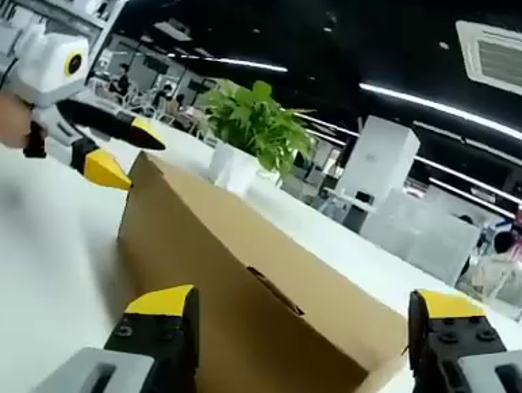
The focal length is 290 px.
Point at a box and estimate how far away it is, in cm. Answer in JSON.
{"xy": [296, 347], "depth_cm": 10.8}
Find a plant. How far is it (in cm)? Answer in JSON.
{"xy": [246, 118], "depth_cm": 76.7}
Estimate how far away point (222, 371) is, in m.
0.129
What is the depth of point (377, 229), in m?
1.156
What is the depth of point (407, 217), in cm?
112.6
